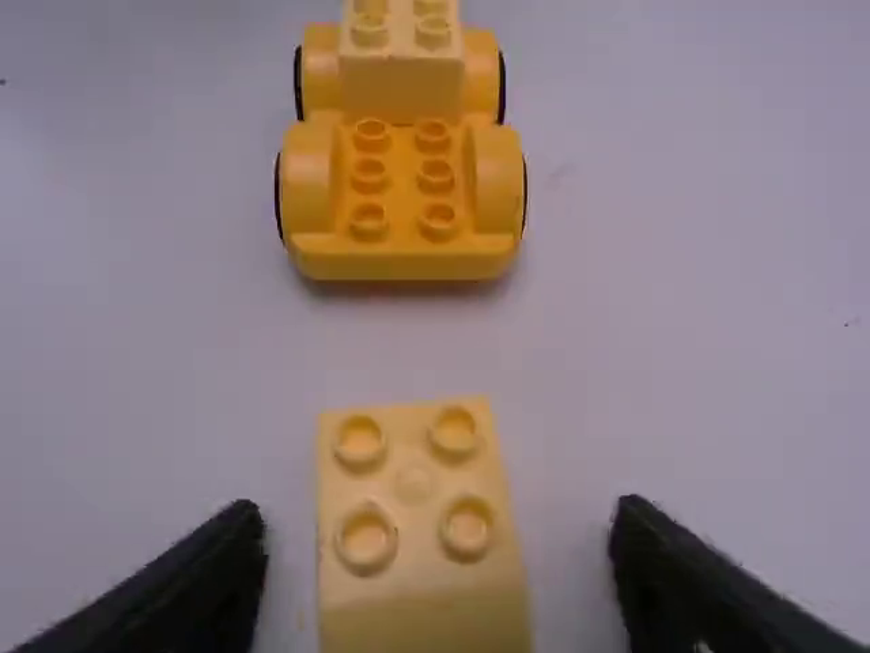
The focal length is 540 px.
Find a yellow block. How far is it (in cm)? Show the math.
Location: (382, 200)
Edge pixels: (279, 196), (525, 196)
Span in the image = 525 - 279 = 246 px
Physical span ≈ 5.6 cm
Depth = focal length * physical span / span in the image = 540 * 5.6 / 246 = 12.3 cm
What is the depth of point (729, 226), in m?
0.16
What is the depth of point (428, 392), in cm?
12.4
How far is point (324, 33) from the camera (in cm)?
14.5
